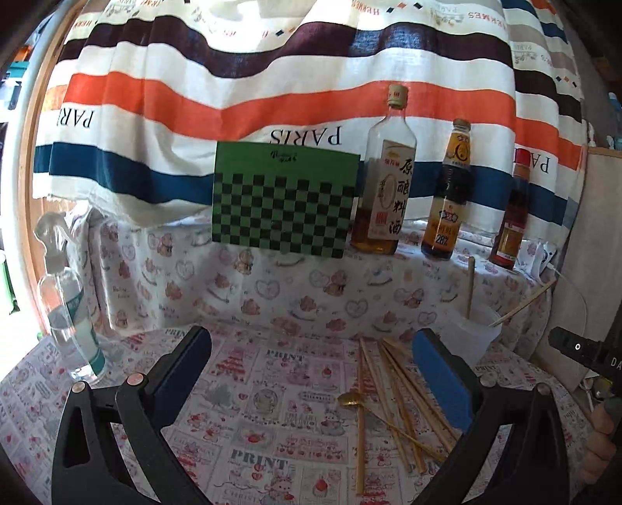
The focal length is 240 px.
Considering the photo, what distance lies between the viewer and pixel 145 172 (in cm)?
29.8

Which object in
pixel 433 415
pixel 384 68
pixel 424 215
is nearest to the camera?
pixel 433 415

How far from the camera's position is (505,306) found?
353 mm

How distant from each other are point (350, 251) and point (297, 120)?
23.6 centimetres

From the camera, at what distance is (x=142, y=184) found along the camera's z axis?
30.3 centimetres

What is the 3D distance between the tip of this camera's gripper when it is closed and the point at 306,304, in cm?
21.7

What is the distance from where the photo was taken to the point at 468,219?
0.337 metres

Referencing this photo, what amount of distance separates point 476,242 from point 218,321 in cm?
54.9

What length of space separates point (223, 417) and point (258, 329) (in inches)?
6.78

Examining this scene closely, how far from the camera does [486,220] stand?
0.308 meters

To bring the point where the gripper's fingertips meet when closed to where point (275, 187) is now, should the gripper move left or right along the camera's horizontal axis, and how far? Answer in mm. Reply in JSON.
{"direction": "left", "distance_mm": 40}

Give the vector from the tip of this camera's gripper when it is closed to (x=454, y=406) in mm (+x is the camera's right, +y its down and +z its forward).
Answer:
(52, 18, -69)

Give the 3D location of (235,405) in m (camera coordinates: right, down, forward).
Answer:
(-0.083, 0.164, 0.222)

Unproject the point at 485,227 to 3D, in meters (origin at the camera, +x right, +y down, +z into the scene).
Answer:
(0.289, -0.052, 0.312)

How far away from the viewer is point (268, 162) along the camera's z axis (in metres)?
0.259

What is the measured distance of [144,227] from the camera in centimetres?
31.4

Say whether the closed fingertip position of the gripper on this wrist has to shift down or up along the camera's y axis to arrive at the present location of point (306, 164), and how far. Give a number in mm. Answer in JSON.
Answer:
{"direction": "up", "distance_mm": 144}

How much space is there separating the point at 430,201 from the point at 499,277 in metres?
0.196

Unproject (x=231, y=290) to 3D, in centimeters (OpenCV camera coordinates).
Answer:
(-11.7, 4.7, 34.3)

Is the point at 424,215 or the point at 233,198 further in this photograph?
the point at 424,215

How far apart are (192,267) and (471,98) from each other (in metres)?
0.542

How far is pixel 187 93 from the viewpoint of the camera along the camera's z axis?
10.86 inches

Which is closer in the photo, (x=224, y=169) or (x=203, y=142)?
(x=224, y=169)

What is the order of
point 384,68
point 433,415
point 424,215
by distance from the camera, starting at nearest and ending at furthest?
point 433,415 → point 384,68 → point 424,215

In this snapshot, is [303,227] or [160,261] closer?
[303,227]

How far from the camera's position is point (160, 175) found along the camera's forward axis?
0.977 ft

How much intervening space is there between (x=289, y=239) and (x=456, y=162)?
0.291m
